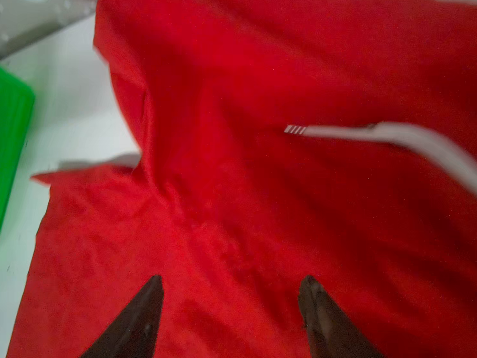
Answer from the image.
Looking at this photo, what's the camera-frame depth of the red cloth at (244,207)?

0.178 metres

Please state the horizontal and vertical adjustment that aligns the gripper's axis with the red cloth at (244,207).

right 0.012 metres; down 0.024 metres

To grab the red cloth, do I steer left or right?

right

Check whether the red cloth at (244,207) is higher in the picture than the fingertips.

yes

